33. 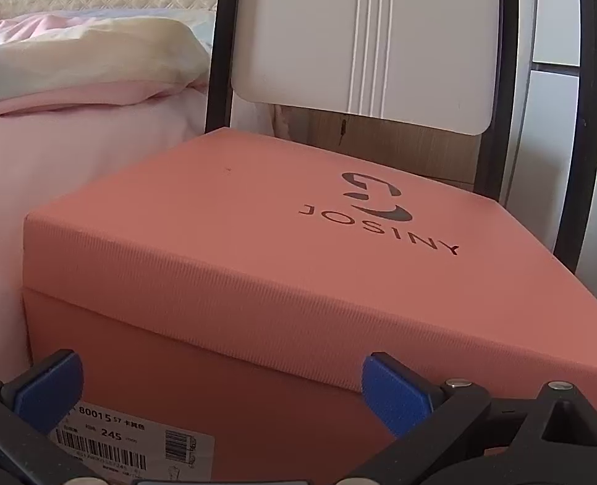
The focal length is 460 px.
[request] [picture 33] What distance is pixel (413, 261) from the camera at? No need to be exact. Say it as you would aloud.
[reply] twenty-one centimetres
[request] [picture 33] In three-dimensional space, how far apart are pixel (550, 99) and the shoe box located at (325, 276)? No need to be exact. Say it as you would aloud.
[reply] one hundred thirty-two centimetres
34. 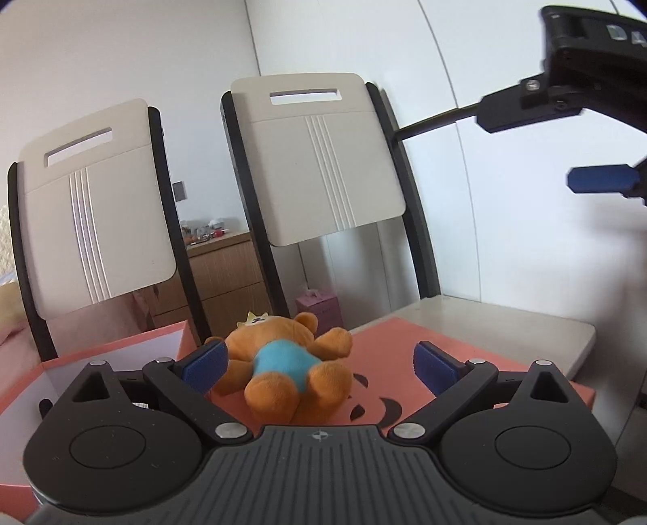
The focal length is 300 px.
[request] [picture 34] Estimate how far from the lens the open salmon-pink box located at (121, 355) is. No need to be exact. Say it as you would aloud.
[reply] thirty-eight centimetres
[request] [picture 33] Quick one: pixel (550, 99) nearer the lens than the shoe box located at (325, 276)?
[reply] no
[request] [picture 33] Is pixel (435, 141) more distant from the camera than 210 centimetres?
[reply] no
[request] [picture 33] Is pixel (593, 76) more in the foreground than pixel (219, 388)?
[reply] no
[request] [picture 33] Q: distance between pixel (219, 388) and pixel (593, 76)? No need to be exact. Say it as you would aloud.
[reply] fifty-five centimetres
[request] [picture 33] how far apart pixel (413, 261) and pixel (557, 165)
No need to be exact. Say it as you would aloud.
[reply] one hundred fifteen centimetres
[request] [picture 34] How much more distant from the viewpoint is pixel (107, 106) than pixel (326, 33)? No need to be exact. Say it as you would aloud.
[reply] thirty-two centimetres
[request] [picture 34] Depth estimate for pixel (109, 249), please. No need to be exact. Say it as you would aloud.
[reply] forty centimetres
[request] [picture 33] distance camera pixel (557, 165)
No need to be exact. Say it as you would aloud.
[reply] one hundred twelve centimetres
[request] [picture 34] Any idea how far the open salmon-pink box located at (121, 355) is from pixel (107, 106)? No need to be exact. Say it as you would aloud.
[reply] one hundred thirty-one centimetres
